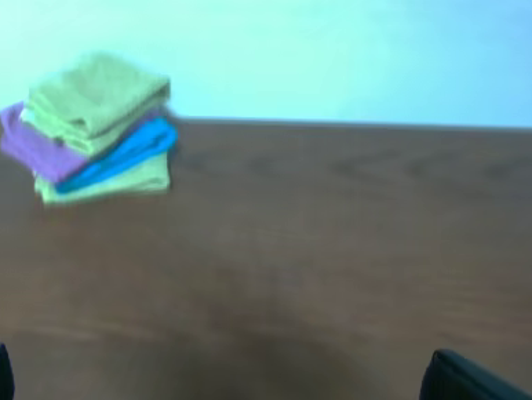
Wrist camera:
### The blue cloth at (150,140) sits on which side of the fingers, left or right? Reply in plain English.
To line up with the blue cloth at (150,140), the gripper must shift left.

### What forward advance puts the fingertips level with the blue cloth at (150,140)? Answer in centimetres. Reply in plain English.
The gripper's remaining advance to be level with the blue cloth at (150,140) is 43.4 centimeters.

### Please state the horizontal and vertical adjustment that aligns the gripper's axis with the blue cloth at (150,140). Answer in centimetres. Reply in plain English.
To line the gripper up with the blue cloth at (150,140) in its own frame, it should move 7.4 centimeters left and 8.4 centimeters down.

